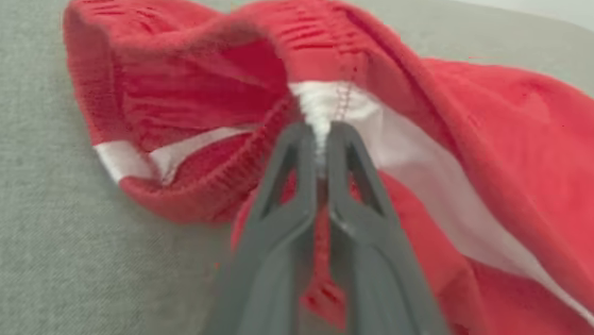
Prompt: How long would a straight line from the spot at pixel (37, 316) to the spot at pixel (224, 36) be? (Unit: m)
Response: My estimate is 0.098 metres.

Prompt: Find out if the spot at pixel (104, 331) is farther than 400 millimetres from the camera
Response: nope

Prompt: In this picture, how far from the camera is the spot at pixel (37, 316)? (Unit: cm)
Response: Its depth is about 15.3 centimetres.

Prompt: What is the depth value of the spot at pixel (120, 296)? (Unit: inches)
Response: 6.6 inches, roughly.

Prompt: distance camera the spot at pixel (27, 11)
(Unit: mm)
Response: Looks like 243 millimetres.

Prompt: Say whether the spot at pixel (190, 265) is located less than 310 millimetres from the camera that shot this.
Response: yep

